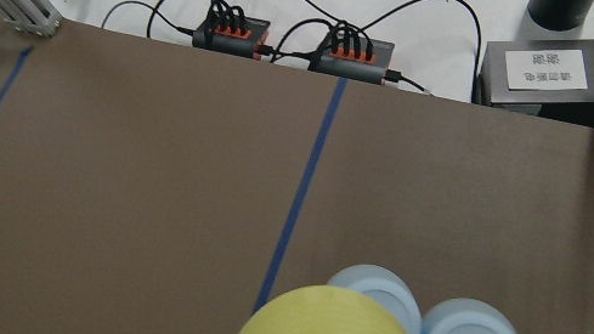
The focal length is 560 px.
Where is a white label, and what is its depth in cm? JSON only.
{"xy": [532, 69], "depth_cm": 61.9}
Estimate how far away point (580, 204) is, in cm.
51.5
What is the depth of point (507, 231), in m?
0.516
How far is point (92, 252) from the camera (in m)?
0.577
